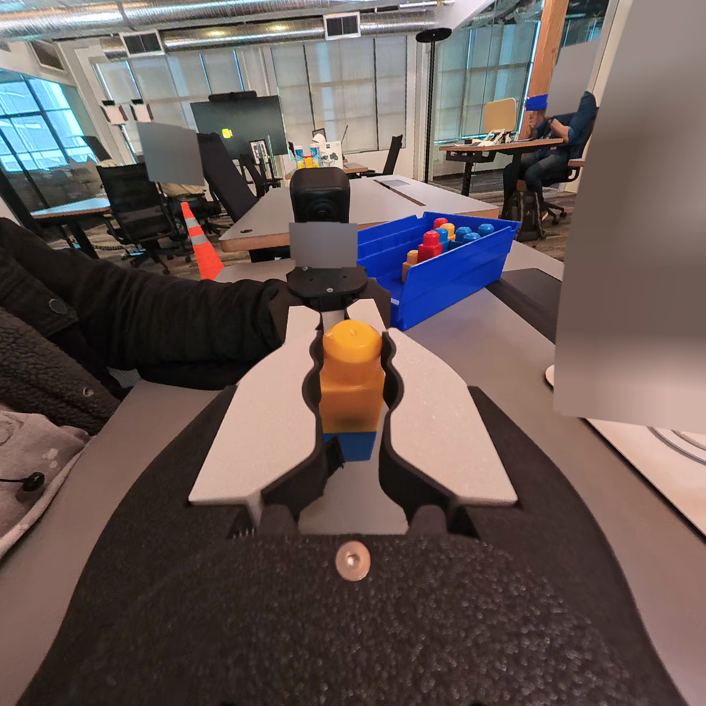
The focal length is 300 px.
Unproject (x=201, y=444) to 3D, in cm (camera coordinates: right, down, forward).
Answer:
(-3.8, 2.3, 7.4)

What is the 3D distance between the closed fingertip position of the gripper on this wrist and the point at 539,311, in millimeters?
429

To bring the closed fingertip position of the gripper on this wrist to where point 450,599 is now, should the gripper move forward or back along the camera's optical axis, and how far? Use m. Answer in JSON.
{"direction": "back", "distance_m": 0.099}

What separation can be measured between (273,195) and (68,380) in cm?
143.6

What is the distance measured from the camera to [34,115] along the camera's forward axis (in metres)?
4.51

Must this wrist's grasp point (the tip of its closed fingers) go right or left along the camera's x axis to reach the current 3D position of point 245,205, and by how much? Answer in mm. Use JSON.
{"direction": "left", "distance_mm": 421}

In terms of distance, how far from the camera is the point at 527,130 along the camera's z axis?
11.478 ft

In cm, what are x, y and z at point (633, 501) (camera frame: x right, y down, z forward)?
(21.0, 11.1, 22.2)

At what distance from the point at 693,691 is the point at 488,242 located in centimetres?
47.3

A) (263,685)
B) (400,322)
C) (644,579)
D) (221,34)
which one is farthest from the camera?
(221,34)

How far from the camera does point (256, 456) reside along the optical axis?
71 mm

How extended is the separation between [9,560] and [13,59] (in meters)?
7.50

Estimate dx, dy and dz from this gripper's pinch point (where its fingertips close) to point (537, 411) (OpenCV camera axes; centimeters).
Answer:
(18.6, 6.8, 15.5)

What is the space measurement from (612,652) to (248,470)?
69 mm

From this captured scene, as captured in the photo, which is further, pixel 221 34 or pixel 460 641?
pixel 221 34

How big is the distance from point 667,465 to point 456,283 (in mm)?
322

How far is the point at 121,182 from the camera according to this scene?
273.7 centimetres

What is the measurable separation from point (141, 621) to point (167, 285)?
41.8 cm

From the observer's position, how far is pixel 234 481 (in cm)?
6.6

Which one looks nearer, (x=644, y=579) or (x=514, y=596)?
(x=514, y=596)

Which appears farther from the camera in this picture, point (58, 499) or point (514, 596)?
point (58, 499)

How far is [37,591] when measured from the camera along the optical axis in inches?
8.13

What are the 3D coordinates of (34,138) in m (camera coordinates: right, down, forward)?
(-4.890, -3.283, 4.541)

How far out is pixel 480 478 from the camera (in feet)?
0.22

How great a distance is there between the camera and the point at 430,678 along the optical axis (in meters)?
0.04

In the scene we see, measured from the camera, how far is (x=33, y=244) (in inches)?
13.00

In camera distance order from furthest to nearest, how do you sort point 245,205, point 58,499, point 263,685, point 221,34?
point 221,34 > point 245,205 > point 58,499 > point 263,685
